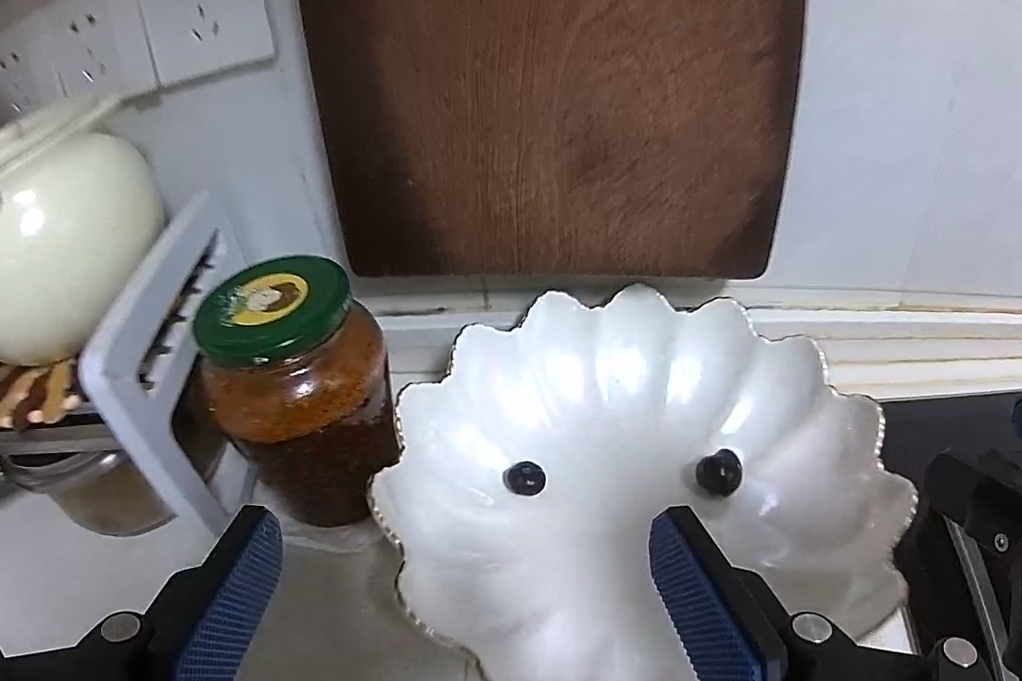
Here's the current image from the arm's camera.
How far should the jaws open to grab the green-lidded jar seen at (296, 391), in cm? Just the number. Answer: 9.4
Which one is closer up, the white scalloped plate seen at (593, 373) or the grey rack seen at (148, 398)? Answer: grey rack
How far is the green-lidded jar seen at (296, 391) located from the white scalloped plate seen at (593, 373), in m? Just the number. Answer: 0.198
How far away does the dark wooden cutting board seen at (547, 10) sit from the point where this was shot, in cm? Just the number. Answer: 24.1
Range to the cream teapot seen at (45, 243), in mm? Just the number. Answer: 227
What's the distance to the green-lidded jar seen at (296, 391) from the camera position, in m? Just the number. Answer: 0.258
